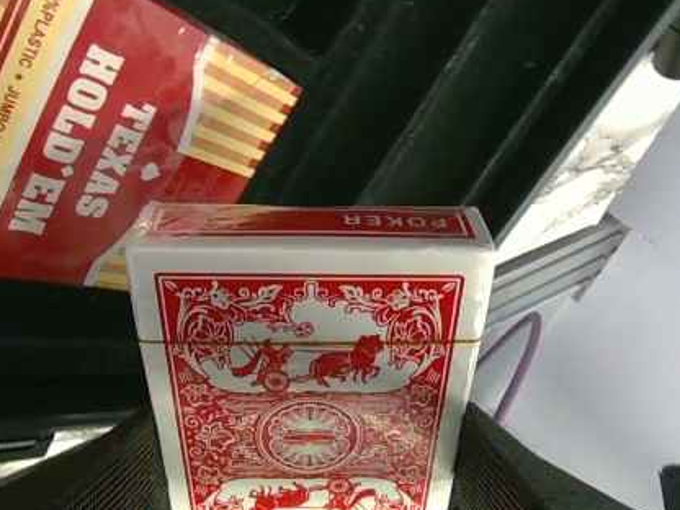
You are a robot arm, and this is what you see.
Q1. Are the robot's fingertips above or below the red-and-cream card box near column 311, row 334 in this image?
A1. below

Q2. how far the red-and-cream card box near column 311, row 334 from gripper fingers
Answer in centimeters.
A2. 3.7

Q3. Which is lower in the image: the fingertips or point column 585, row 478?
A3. point column 585, row 478

